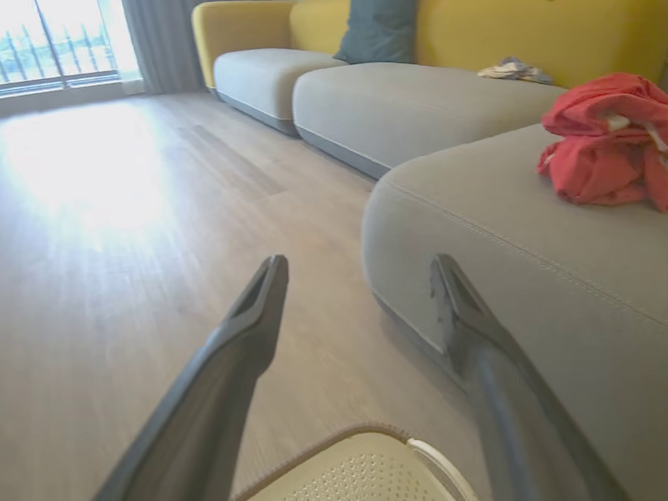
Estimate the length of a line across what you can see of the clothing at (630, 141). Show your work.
Physical span ≈ 16.6 cm
Edges: (625, 204), (636, 74)
Span in the image = √((636 − 625)² + (204 − 74)²) = 130 px
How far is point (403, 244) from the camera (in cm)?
57.7
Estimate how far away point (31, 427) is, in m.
0.588
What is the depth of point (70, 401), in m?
0.631
